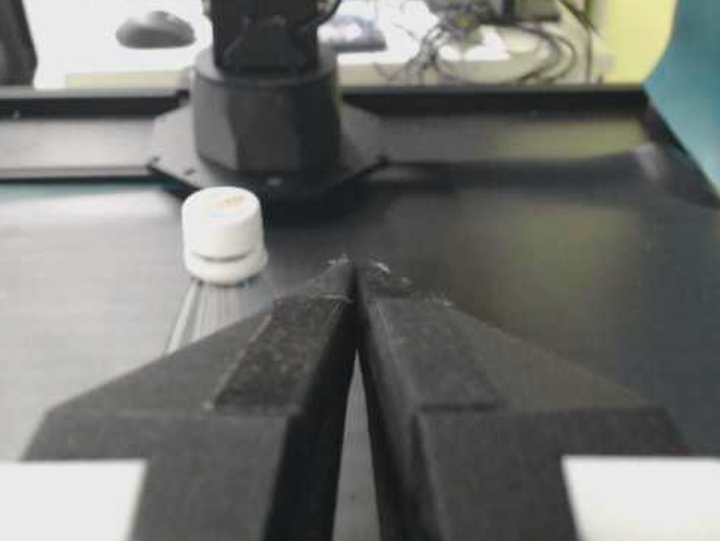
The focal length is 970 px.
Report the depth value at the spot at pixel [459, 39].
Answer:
127.9 centimeters
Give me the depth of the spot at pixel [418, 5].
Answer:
138.9 centimeters
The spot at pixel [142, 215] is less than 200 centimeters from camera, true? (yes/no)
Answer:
Yes
